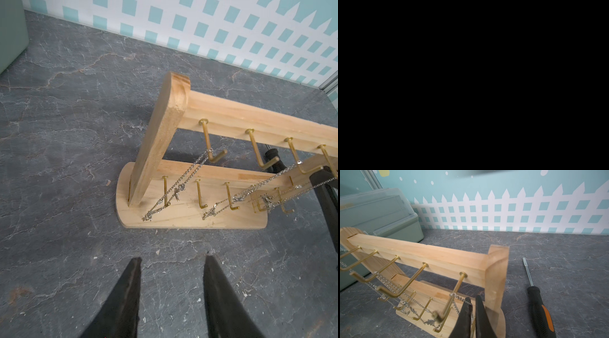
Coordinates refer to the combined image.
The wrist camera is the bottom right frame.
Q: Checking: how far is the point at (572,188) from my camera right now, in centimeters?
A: Close to 33.7 centimeters.
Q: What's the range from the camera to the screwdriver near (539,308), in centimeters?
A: Roughly 18.0 centimeters from the viewpoint.
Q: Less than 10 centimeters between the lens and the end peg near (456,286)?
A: Yes.
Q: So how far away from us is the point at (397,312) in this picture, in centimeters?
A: Around 23.0 centimeters.
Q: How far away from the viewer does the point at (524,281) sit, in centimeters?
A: Close to 25.4 centimeters.
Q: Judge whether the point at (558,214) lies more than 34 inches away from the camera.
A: No.
